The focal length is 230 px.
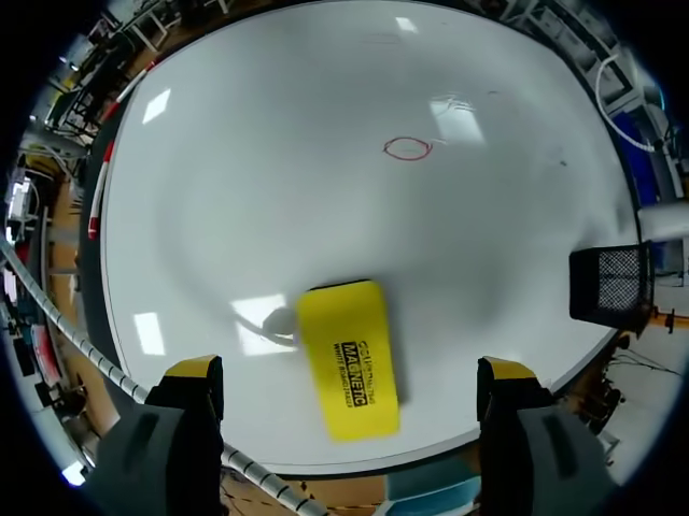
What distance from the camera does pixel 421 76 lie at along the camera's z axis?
155mm

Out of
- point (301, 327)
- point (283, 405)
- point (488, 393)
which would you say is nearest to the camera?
point (488, 393)

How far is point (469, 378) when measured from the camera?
14.8cm

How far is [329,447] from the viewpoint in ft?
0.481

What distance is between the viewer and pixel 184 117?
0.153m

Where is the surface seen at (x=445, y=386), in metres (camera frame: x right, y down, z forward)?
(0.075, 0.097, 0.148)

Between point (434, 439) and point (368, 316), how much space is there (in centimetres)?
14.5

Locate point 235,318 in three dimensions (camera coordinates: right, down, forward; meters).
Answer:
(-0.085, 0.041, 0.149)

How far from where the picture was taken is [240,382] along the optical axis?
0.486 feet

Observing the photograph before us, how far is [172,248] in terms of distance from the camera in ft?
0.492

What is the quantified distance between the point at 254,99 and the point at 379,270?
0.188 m

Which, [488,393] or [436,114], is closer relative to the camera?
[488,393]

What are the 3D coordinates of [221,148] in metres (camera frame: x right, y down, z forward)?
(-0.109, -0.097, 0.152)

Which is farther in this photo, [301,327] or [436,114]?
[436,114]

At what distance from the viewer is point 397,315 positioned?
0.150 metres

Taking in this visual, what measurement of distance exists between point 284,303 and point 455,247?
0.417ft

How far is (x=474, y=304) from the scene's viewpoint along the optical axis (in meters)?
0.150

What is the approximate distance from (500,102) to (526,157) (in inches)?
2.69

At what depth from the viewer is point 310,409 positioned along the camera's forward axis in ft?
0.485

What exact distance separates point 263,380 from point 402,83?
27.8 centimetres

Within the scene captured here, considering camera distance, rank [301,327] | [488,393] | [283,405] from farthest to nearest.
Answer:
[283,405] → [301,327] → [488,393]

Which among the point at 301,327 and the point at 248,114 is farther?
the point at 248,114

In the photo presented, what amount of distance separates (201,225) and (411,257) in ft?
0.530
